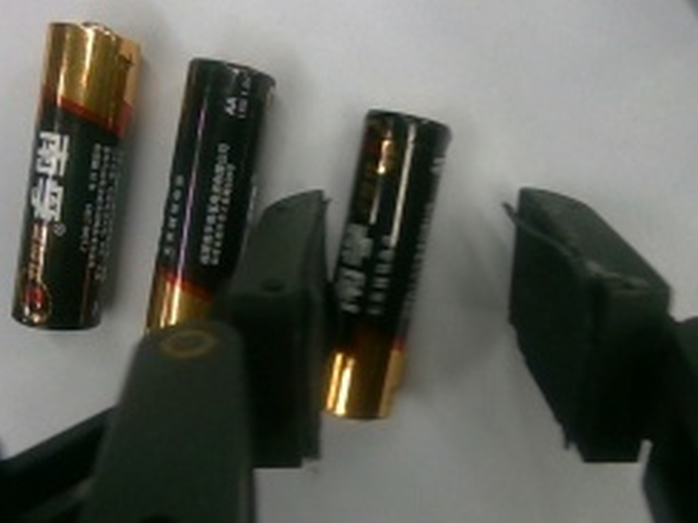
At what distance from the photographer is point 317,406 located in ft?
0.273

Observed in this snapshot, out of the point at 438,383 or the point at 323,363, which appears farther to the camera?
the point at 438,383

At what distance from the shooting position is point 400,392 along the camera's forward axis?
0.113m

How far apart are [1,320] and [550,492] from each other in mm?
106

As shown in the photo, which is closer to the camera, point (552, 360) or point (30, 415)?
point (552, 360)

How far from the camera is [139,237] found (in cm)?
11.4

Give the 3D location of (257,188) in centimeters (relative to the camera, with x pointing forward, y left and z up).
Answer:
(10.6, 1.5, 1.2)

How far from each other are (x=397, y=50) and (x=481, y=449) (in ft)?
0.239

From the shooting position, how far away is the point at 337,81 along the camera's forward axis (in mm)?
108

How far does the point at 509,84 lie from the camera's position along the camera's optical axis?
0.347ft

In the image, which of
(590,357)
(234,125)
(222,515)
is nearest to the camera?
(222,515)

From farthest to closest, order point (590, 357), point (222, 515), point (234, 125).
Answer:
point (234, 125) → point (590, 357) → point (222, 515)

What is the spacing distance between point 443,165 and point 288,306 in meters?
0.043

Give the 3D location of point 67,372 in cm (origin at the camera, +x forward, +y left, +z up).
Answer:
(11.8, 5.2, -2.1)

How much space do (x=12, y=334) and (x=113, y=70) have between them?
0.053 m

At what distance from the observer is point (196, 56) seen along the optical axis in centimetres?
10.9

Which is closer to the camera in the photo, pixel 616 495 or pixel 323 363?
pixel 323 363

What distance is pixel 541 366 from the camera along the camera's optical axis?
0.087m

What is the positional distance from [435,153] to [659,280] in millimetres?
41

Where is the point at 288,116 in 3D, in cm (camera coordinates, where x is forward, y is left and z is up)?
(10.9, 1.0, 2.5)

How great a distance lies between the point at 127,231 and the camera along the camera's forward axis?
11.3cm

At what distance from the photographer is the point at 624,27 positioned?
10.3 centimetres

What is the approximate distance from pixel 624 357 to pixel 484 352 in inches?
1.62
